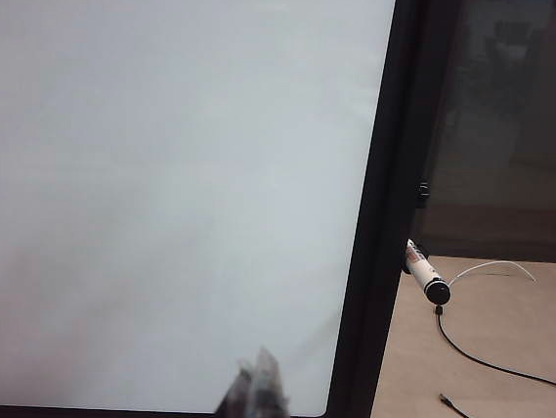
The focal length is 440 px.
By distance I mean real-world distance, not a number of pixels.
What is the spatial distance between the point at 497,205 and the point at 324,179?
2.003 m

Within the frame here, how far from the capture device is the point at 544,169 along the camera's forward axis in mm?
1976

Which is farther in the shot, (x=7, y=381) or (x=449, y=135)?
(x=449, y=135)

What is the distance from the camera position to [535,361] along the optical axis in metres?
1.472

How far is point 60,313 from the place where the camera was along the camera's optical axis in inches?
13.91

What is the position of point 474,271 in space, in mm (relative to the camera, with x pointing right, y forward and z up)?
(905, 2022, -288)

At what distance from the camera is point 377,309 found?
34.0cm

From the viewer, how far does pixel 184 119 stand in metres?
0.296

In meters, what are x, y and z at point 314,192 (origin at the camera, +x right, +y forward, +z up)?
(0.026, 0.316, 0.012)

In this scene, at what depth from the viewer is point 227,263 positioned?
338 millimetres

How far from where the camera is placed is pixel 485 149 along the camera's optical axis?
6.380 ft

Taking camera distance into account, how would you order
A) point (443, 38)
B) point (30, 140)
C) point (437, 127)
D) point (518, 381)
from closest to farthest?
point (443, 38), point (30, 140), point (518, 381), point (437, 127)

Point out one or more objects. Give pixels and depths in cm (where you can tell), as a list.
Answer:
- pen (426, 271): 29.7 cm
- dark glass panel (515, 119)

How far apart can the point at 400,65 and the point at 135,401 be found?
342mm

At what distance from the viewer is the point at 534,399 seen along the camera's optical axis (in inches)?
51.59

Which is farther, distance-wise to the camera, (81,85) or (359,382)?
(359,382)

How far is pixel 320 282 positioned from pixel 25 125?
0.759ft

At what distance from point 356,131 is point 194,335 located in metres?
0.205
